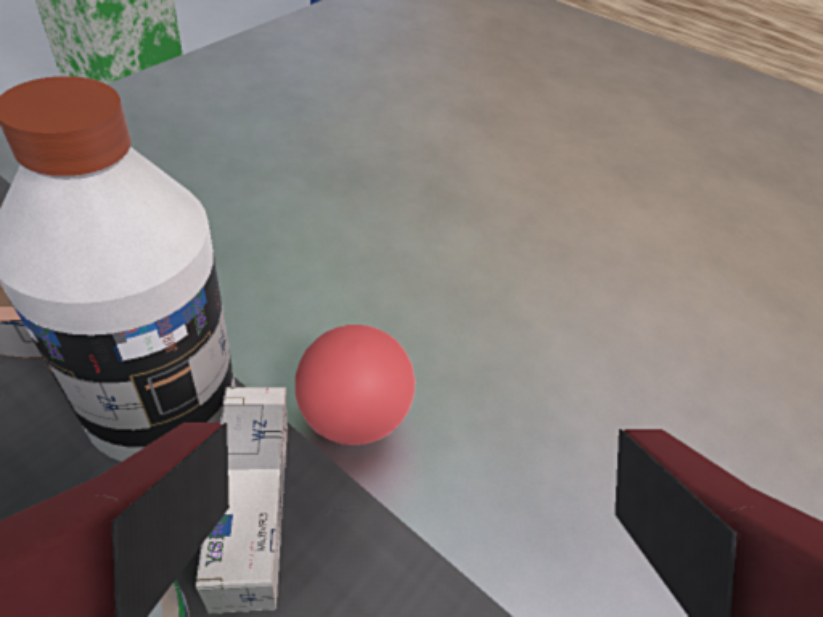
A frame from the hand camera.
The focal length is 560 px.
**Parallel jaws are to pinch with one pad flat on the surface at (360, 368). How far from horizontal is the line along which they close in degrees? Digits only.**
69

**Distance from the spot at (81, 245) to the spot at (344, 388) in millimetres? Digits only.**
104

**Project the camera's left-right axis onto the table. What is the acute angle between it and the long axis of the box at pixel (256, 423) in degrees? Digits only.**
85

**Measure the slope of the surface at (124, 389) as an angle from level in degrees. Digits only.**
90

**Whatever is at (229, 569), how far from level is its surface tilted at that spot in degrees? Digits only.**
0

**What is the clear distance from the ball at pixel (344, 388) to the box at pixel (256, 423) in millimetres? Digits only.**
4

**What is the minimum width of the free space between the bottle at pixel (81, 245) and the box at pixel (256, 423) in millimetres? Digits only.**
5

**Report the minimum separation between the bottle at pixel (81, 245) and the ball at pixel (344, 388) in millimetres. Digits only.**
29

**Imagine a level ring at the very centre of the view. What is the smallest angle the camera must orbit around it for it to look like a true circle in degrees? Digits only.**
43

